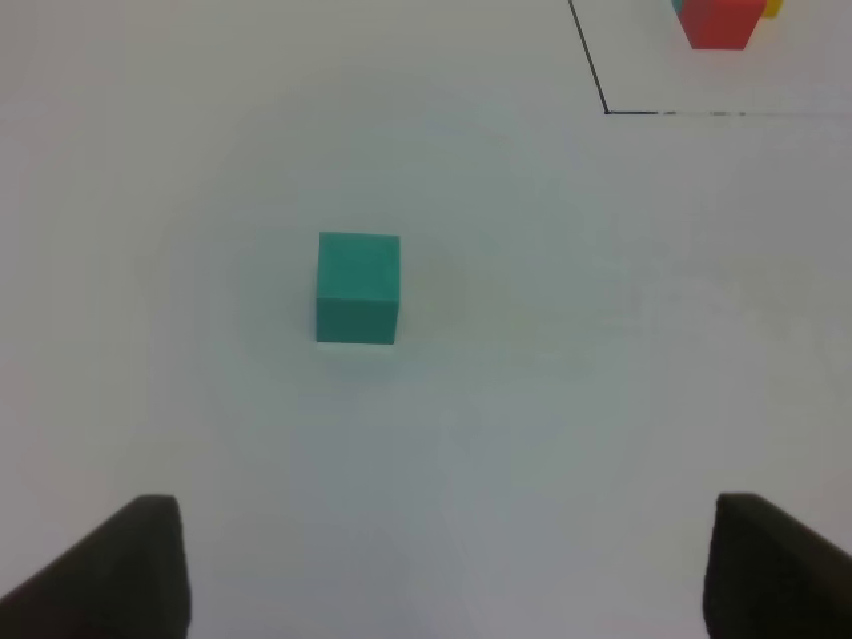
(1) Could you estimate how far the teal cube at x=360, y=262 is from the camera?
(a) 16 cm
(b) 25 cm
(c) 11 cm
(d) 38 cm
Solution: d
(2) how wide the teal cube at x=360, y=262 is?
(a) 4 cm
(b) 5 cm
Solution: a
